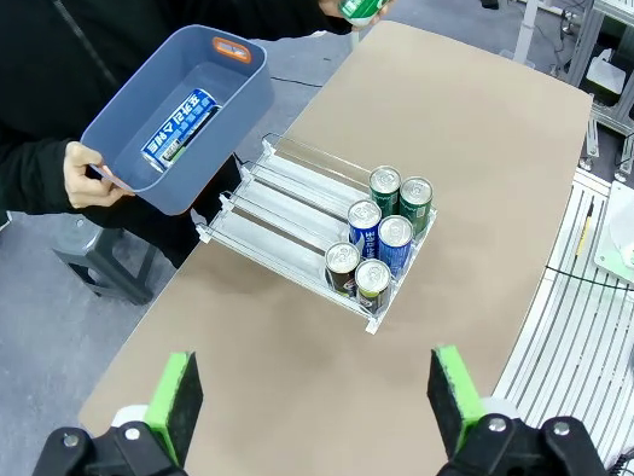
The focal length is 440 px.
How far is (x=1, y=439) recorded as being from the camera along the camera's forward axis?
4.915 ft

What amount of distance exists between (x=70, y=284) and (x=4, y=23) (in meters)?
1.630

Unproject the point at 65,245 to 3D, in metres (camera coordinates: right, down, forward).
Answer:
(-0.938, 0.037, 1.439)

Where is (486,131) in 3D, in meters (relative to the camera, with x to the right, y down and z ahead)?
(0.362, -0.226, 0.861)

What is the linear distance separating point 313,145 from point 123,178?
1.323 feet

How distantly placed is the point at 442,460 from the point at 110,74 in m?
0.843

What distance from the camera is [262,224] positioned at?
2.697ft

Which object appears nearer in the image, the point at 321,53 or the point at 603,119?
the point at 603,119

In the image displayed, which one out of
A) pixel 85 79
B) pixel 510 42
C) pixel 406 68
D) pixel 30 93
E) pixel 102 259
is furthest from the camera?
pixel 510 42

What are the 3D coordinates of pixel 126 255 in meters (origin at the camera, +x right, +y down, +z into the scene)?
(-0.873, 0.085, 1.860)

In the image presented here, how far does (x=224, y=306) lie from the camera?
75.9 cm

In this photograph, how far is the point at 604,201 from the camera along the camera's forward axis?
90.0cm

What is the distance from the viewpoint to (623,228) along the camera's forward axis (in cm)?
79.4

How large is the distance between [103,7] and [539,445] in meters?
0.781

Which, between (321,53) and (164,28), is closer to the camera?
(164,28)

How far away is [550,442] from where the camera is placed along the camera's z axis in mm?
93

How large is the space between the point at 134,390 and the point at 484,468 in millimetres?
750

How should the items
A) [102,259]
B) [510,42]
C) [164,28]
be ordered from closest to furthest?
[164,28] < [102,259] < [510,42]

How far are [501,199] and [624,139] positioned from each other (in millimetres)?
1637

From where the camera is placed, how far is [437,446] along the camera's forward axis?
61.2 centimetres

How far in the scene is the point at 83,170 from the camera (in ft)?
1.861

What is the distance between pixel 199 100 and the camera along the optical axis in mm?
649

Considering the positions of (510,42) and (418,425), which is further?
(510,42)
